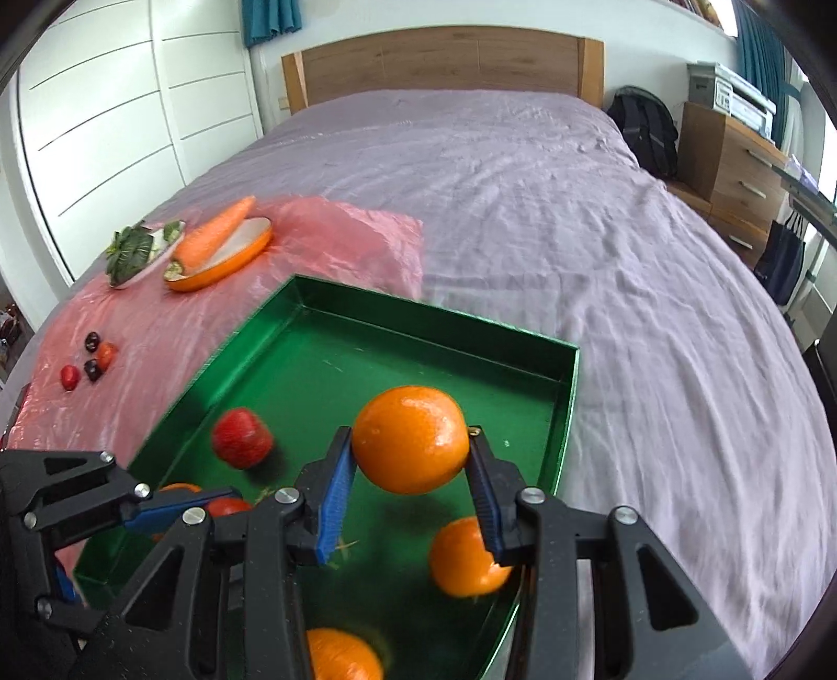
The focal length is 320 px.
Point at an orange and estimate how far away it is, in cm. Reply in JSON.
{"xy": [411, 444], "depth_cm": 9.8}
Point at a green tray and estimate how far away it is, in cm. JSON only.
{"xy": [320, 348], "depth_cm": 23.2}
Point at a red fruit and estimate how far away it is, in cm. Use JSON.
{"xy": [242, 440], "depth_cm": 15.4}
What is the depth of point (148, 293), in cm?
33.5
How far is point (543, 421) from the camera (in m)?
0.179
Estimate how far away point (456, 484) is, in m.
0.160
